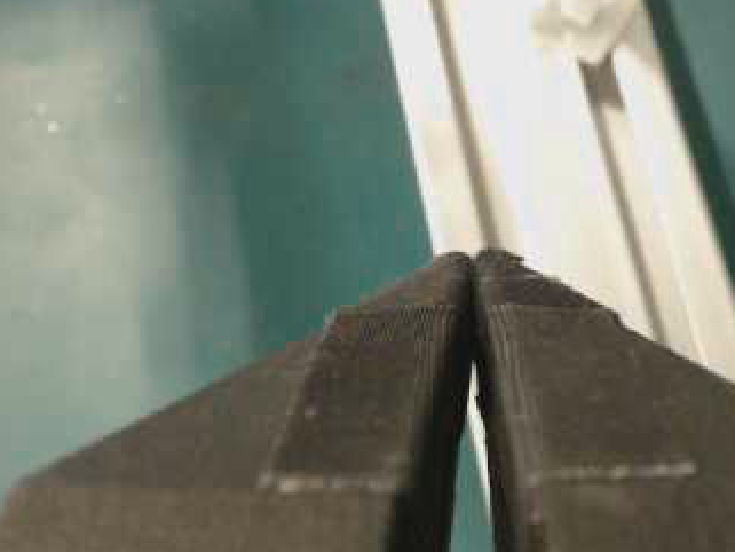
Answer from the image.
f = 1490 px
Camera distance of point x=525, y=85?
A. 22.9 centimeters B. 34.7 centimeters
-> B
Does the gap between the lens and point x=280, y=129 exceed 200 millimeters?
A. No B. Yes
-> B
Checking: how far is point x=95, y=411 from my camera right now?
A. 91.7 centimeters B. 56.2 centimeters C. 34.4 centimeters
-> C
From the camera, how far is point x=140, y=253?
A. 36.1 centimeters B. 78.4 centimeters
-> A
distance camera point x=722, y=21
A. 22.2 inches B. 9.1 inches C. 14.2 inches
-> C
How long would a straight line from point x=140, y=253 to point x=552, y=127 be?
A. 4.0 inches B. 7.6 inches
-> A
